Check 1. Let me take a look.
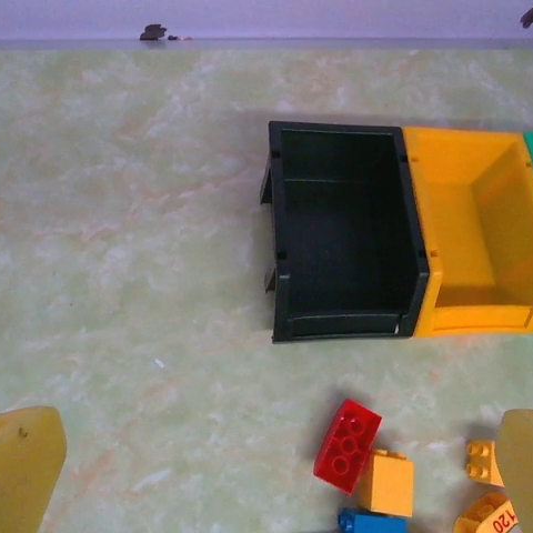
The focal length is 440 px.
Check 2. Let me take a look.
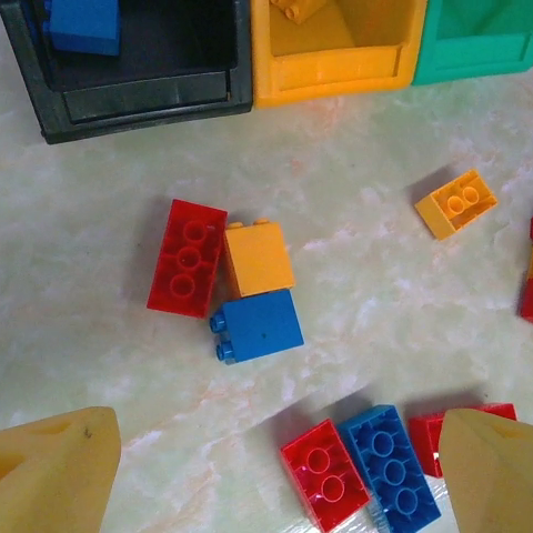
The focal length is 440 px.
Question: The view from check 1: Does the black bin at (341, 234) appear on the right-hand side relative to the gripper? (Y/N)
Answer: Y

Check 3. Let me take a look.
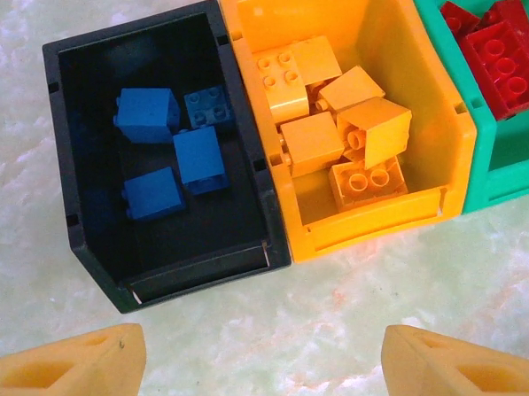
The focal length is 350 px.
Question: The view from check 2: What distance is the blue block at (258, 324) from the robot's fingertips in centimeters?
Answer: 13.7cm

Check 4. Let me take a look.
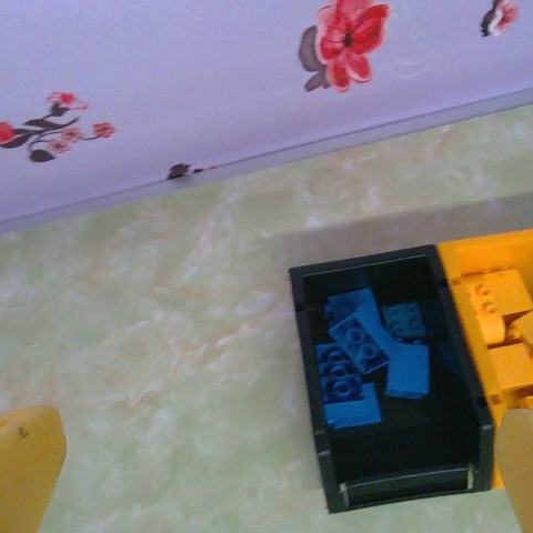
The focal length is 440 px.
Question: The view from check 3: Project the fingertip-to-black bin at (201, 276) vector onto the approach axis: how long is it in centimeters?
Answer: 11.2cm

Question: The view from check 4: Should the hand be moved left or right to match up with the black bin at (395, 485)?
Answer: right

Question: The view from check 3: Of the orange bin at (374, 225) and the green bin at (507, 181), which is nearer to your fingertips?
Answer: the orange bin

